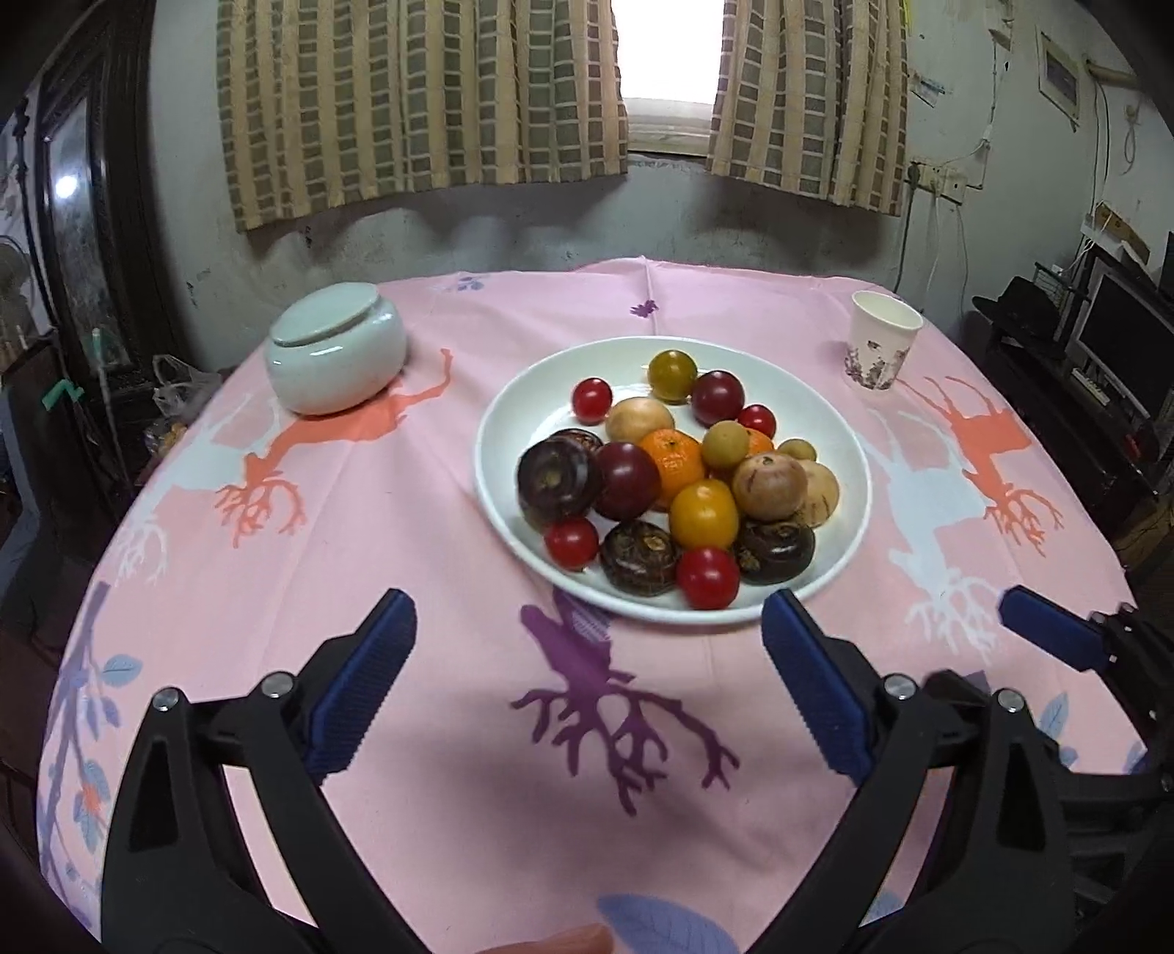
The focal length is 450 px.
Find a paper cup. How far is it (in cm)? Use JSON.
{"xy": [883, 339], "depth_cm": 31.4}
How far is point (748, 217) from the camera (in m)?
0.861
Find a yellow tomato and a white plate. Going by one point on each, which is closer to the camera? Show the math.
Yellow tomato: at (703, 513), depth ≈ 21.9 cm
White plate: at (514, 410), depth ≈ 30.9 cm
Comparison: 21.9 < 30.9
Answer: yellow tomato
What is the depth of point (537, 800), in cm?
15.5
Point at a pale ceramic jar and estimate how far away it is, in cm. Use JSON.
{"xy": [334, 359], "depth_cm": 31.7}
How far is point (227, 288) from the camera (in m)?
0.882
